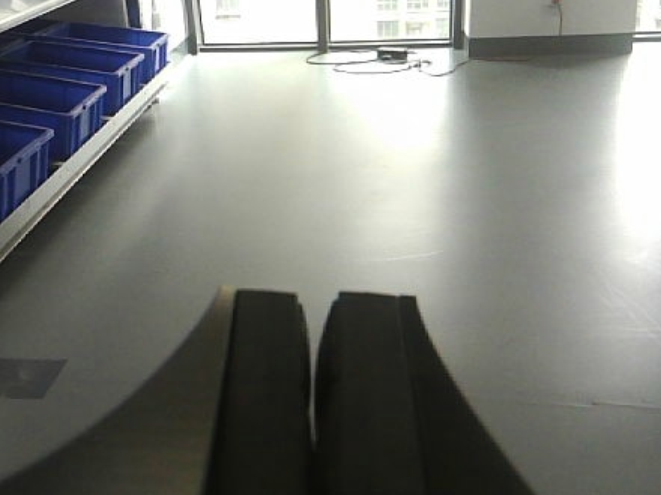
[request] is the surface at <78, 485> more distant from the lens than the surface at <508, 440>
[reply] Nope.
[request] is the surface at <191, 104> more distant from the lens than the surface at <343, 483>
[reply] Yep.
[request] is the surface at <394, 143> more distant from the lens than the surface at <550, 201>
[reply] Yep.
[request] I'd like the distance from the camera to the surface at <470, 108>. Give it in metres.
[reply] Approximately 3.30 m.
[request] I'd like to know the distance between the surface at <550, 201> and the surface at <394, 143>. Give it in metres.
[reply] Roughly 0.75 m.
[request] From the surface at <78, 485>, how far is the surface at <191, 104> in metres?
[reply] I'd say 3.61 m.
